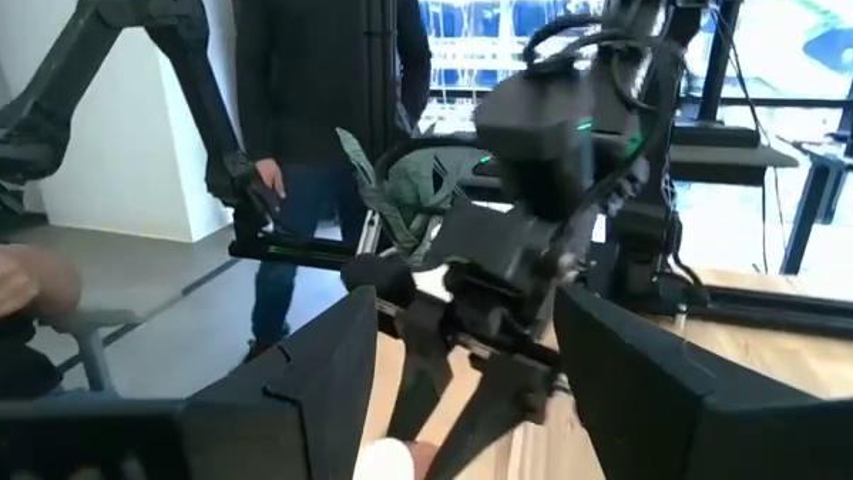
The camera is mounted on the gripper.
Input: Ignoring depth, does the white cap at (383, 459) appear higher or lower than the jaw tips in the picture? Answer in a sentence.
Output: The white cap at (383, 459) is lower in the picture.
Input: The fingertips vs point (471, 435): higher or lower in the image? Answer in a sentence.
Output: In the image, the fingertips appear higher than point (471, 435).
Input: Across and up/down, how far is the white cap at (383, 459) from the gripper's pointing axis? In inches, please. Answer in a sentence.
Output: The sideways and vertical offset from the gripper's axis to the white cap at (383, 459) is 1.2 inches to the left and 4.0 inches down.
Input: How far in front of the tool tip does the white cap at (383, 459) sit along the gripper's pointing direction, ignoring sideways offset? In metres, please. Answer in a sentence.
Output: For the fingertips to be even with the white cap at (383, 459), the arm must advance 0.047 metres.
